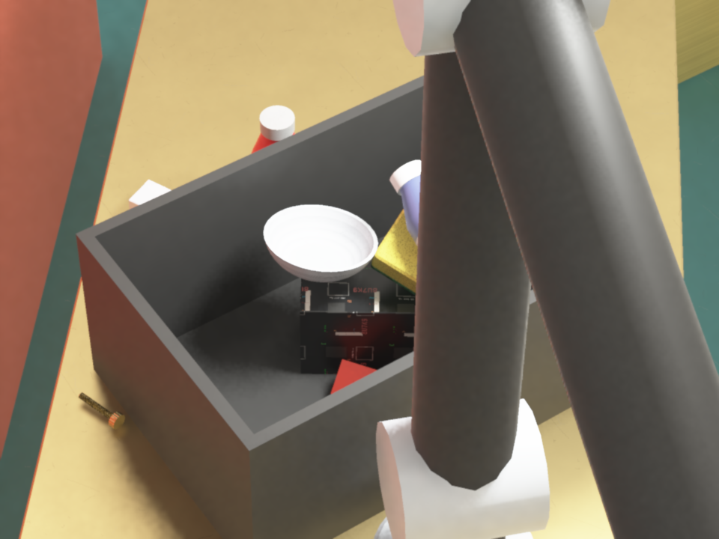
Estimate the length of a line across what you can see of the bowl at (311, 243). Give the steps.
Actual size ~ 9.1 cm
Endpoints: (266, 243), (377, 243)
Size in pixels = 377 - 266 = 111 px
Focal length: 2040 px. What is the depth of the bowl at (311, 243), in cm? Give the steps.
Depth = focal length * actual size / size in pixels = 2040 * 9.1 / 111 = 167.2 cm
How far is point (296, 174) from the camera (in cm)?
172.2
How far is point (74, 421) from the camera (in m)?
1.71
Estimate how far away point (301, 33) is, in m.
2.05
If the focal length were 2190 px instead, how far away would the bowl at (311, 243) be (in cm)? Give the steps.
Depth = focal length * actual size / size in pixels = 2190 * 9.1 / 111 = 179.5 cm
